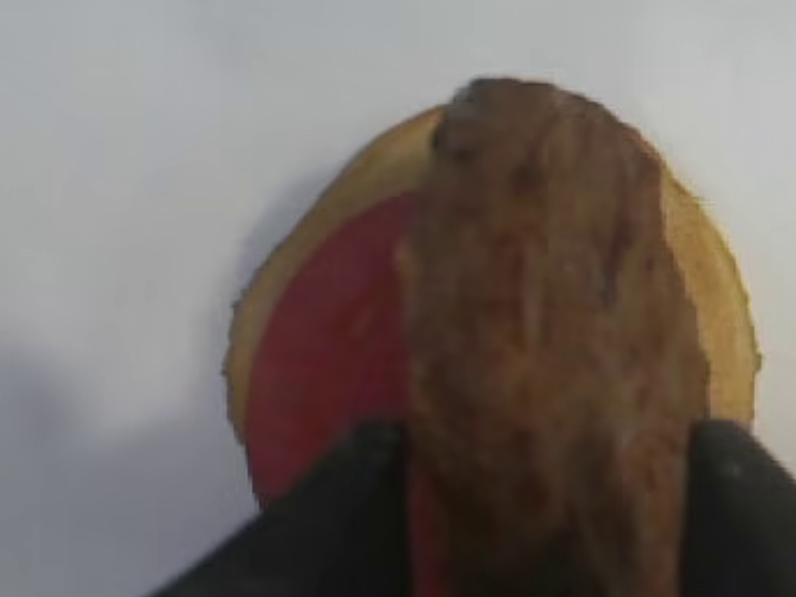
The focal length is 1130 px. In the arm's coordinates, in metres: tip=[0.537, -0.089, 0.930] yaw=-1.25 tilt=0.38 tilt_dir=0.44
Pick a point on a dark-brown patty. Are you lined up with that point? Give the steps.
Dark-brown patty: pixel (554, 426)
Where the gripper would land: (550, 504)
Gap right in the picture ≈ 0.001 m
Gap up in the picture ≈ 0.010 m
Picture right, in the arm's axes = (cos(yaw), sin(yaw)) = (cos(-1.25), sin(-1.25)) = (0.315, -0.949)
Picture up, in the arm's axes = (-sin(yaw), cos(yaw)) = (0.949, 0.315)
Move = gap right × picture right + gap up × picture up = 0.001 × (0.315, -0.949) + 0.010 × (0.949, 0.315) = (0.010, 0.002) m
Goal = tip + move = (0.537, -0.089) + (0.010, 0.002) = (0.547, -0.087) m
Length of the move = √(0.010² + 0.002²) = 0.010 m
Lined up (within 0.02 m)? 0.010 < 0.02, so yes
